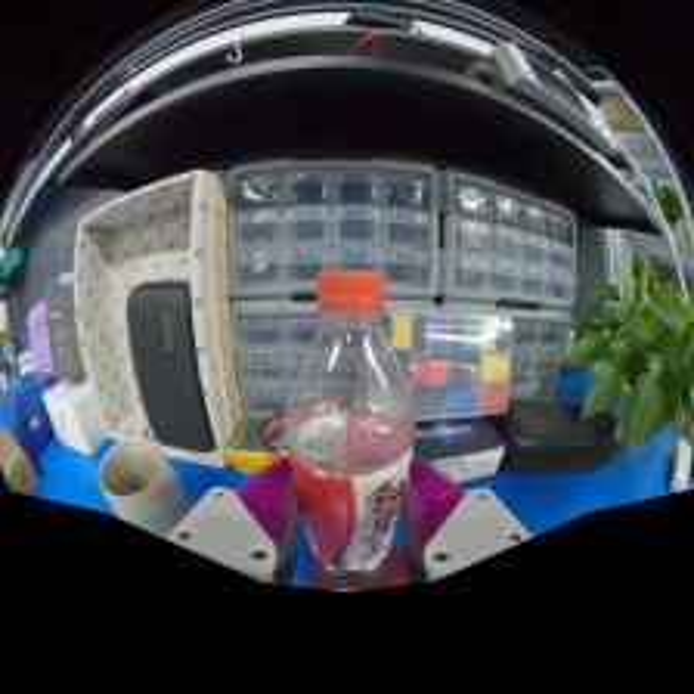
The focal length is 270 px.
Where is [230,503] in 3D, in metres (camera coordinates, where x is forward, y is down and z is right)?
(0.082, 0.060, -0.045)

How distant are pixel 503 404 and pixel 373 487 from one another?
292mm

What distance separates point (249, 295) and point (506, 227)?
0.37 m

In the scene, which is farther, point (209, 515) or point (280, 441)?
point (280, 441)

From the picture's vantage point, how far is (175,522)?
0.14 m

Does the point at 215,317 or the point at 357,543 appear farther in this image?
the point at 215,317

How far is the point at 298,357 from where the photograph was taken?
0.35 m

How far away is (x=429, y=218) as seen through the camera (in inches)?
12.16

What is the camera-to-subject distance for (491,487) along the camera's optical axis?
0.25 meters

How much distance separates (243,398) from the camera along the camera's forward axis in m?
0.36

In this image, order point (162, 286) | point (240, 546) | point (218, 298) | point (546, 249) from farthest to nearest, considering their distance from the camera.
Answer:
1. point (546, 249)
2. point (218, 298)
3. point (162, 286)
4. point (240, 546)

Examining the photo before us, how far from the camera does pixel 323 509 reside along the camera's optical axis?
101mm

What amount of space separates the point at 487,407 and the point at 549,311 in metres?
0.20

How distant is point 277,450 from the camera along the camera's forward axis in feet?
0.93

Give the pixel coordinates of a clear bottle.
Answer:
(348,435)

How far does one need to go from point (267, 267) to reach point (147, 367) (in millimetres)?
196

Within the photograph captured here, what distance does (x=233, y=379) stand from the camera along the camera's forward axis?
13.18 inches

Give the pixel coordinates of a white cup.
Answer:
(134,478)

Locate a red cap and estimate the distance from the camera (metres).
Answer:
(354, 295), 0.091 metres

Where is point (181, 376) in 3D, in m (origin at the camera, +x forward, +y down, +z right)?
(0.258, 0.034, -0.186)

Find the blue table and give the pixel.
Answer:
(574, 491)
